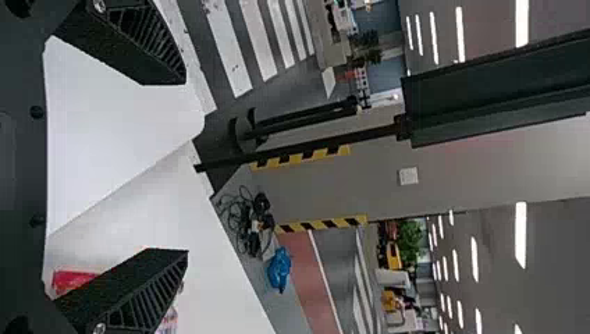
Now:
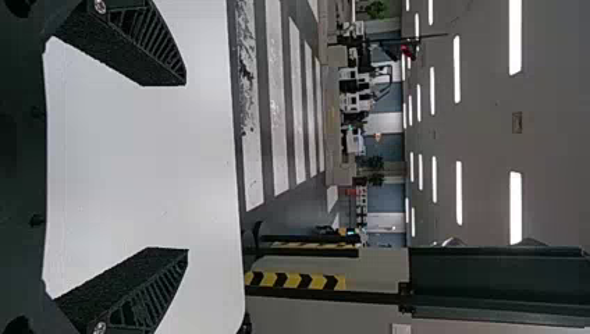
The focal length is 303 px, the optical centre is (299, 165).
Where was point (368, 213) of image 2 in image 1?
[370, 95]
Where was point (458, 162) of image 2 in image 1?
[458, 7]
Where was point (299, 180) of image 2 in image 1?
[288, 63]
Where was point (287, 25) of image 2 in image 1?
out of view
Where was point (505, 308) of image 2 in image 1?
[504, 110]
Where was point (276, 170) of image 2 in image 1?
[258, 53]
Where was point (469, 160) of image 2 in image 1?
[470, 2]
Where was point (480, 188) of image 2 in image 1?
[483, 30]
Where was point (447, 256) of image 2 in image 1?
[442, 76]
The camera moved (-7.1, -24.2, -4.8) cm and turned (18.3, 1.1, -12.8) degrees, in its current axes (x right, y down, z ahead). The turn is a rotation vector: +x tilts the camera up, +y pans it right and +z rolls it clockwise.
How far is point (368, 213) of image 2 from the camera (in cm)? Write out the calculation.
In image 1: (370, 95)
Lens distortion: small
With the camera's turn undone = (370, 95) rotated by (-18.3, -1.1, 12.8) degrees = (366, 209)
Shift in y = 209 − 213 = -4 px, too small to triangulate
Depth ≈ 1167.2 cm
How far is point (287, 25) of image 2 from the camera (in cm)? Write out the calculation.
In image 1: out of view, so can't triangulate
Depth ≈ 383.9 cm
